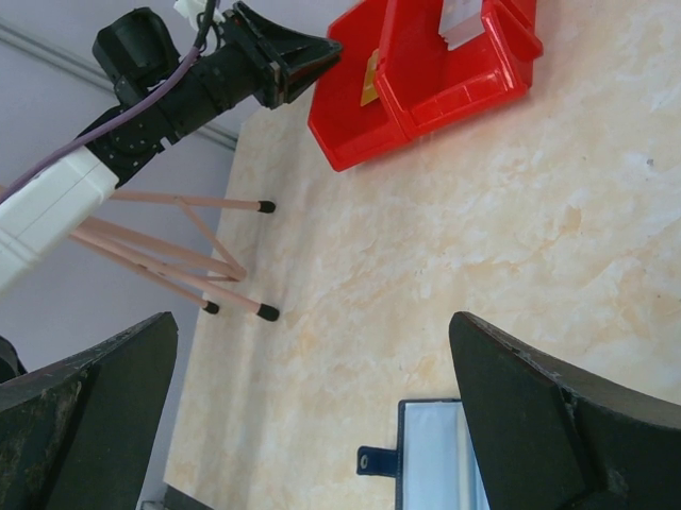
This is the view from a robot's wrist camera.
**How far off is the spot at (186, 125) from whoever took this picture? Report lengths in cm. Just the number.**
42.9

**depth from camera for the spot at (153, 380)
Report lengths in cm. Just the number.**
12.5

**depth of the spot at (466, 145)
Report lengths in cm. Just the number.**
43.2

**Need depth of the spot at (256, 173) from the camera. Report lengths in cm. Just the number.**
81.7

